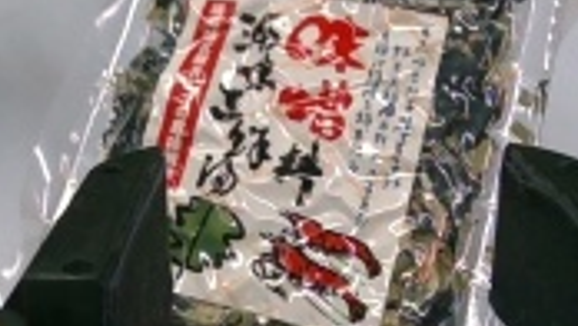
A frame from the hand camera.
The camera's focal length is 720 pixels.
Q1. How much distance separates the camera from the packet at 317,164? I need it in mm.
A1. 243

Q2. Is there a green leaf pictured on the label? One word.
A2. Yes

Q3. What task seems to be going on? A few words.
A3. Gripping a food packet

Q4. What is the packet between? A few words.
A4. Two black gripper jaws

